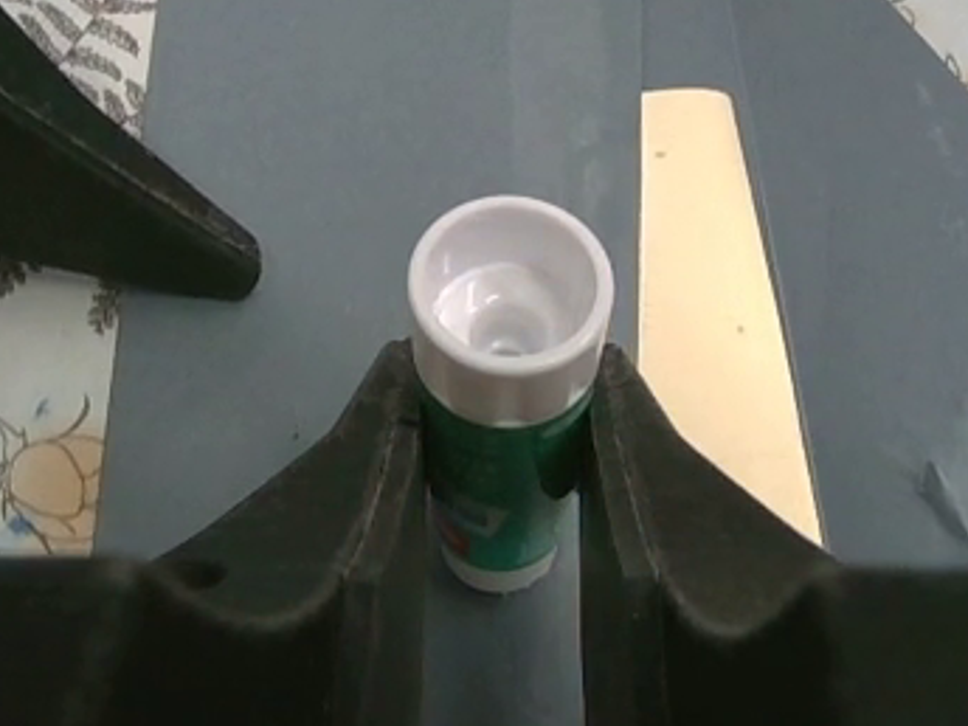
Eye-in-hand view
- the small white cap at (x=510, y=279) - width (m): 0.018
